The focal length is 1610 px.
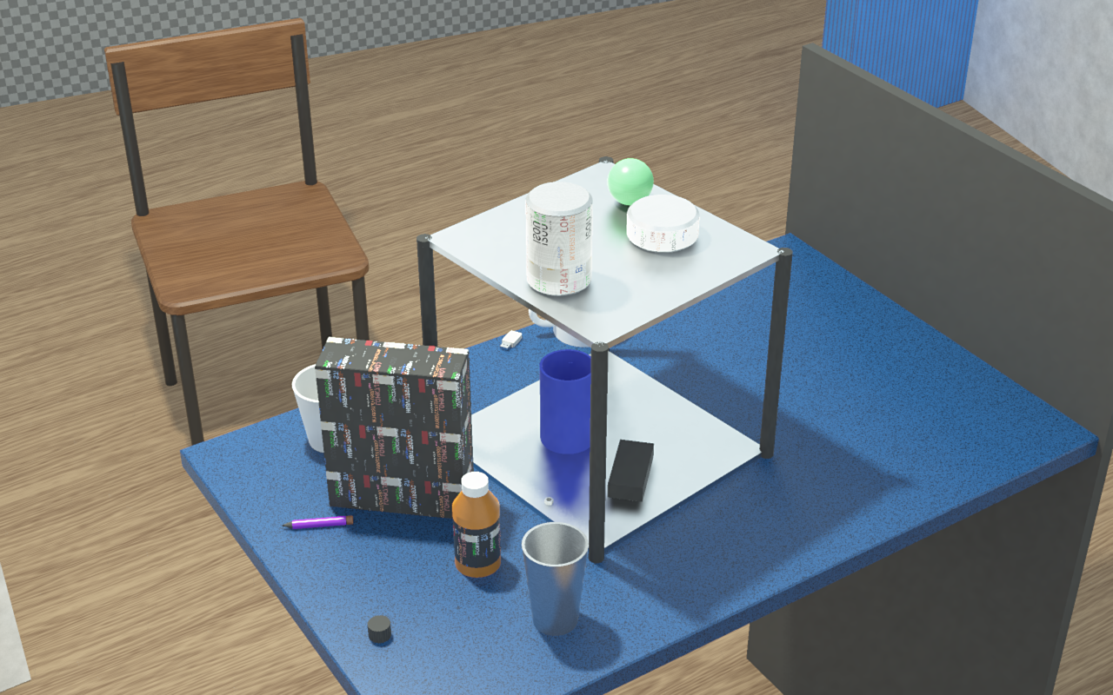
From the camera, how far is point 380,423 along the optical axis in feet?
6.210

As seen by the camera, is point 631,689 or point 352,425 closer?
point 352,425

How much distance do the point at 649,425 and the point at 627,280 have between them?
318mm

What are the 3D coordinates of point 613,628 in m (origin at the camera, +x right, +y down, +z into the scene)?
(0.064, 0.315, 1.805)

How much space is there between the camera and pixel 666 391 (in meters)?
2.162

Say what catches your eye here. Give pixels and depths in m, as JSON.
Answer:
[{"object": "ball", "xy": [629, 181], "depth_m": 1.945}, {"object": "bottle", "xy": [476, 527], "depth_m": 1.831}]

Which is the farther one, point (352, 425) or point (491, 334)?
point (491, 334)

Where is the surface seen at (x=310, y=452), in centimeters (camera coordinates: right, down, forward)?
(-31.5, 13.4, 206.9)

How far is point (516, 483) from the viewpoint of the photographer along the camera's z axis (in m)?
2.003

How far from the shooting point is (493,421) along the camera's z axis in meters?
2.107

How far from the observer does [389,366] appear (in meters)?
1.858

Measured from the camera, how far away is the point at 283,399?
3755 mm

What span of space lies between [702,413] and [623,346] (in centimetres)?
19.5

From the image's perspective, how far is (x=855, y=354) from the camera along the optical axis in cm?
224.9

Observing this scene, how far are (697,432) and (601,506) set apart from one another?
28.5cm

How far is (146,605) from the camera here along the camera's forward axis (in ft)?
10.457

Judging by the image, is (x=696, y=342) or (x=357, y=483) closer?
(x=357, y=483)

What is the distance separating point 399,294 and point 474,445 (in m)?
2.096
